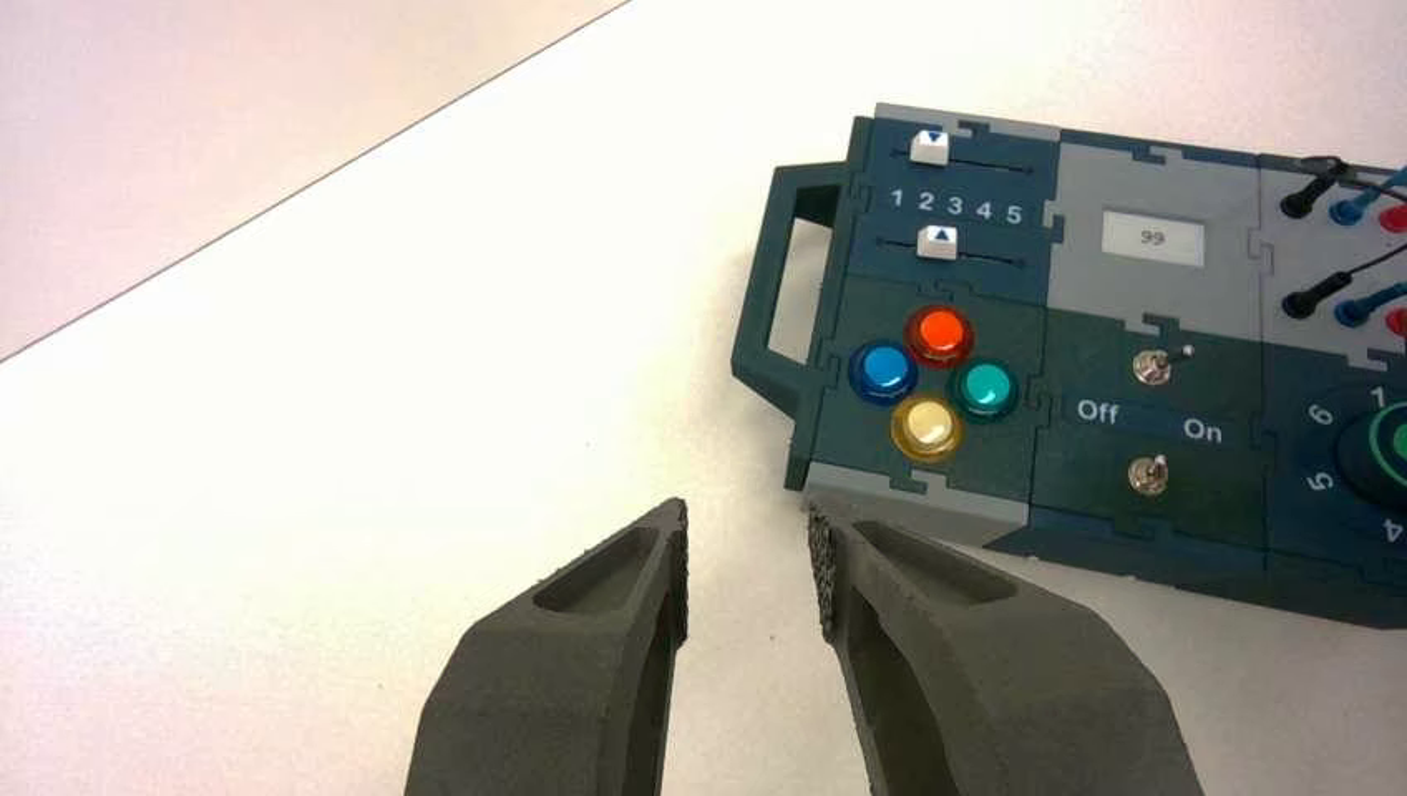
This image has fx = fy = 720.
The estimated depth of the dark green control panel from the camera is 0.346 m.
